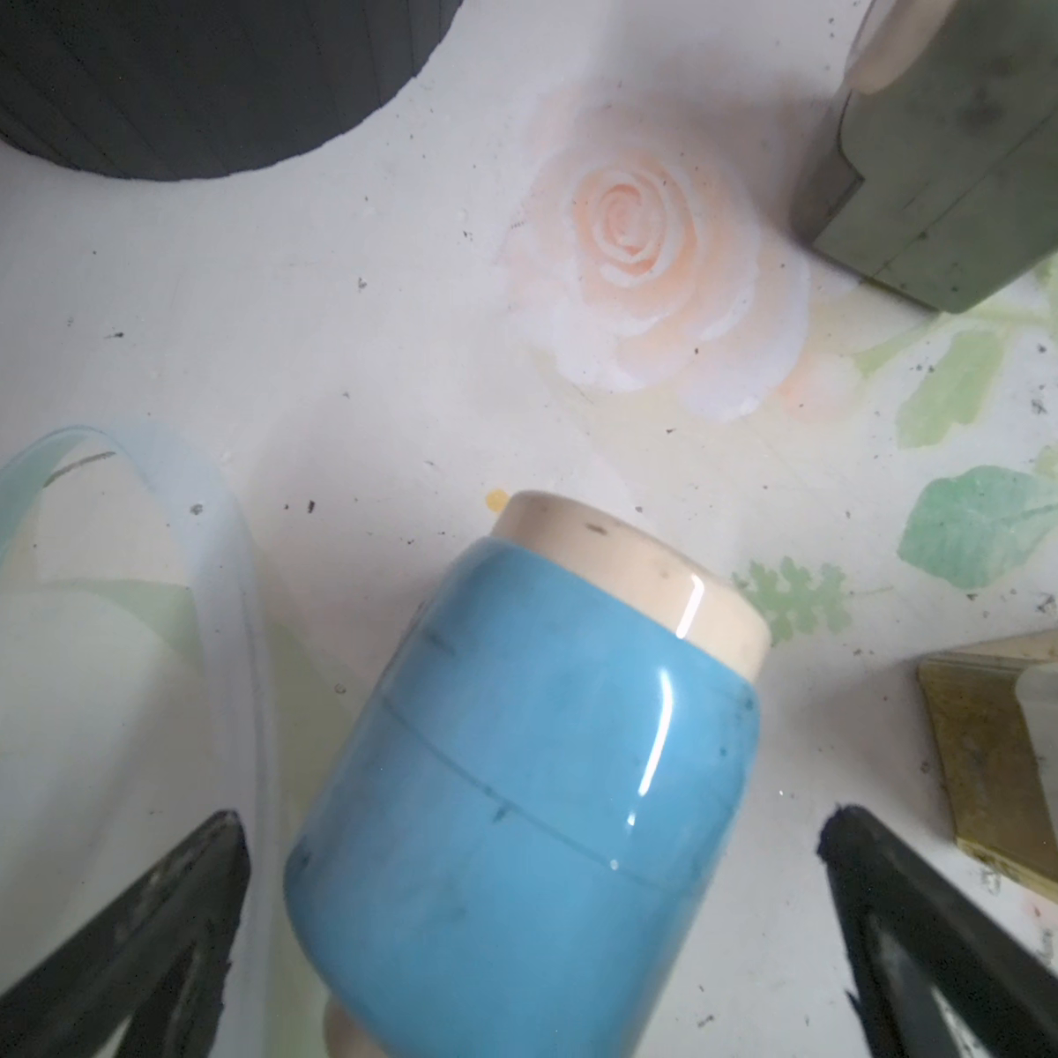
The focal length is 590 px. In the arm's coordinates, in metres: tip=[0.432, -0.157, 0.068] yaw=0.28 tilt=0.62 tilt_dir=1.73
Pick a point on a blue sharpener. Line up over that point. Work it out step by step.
Blue sharpener: pixel (523, 778)
Where the gripper would land: (546, 848)
Error right in the image ≈ -0.005 m
Error up in the image ≈ 0.016 m
Image right, in the arm's axes = (cos(yaw), sin(yaw)) = (cos(0.28), sin(0.28)) = (0.961, 0.276)
Image up, in the arm's axes = (-sin(yaw), cos(yaw)) = (-0.276, 0.961)
Move = error right × image right + error up × image up = -0.005 × (0.961, 0.276) + 0.016 × (-0.276, 0.961) = (-0.009, 0.014) m
Target = tip + move = (0.432, -0.157) + (-0.009, 0.014) = (0.423, -0.143) m
Distance to move = √((-0.009)² + 0.014²) = 0.017 m
Lined up to begin with (within 0.02 m)? 0.017 < 0.02, so yes
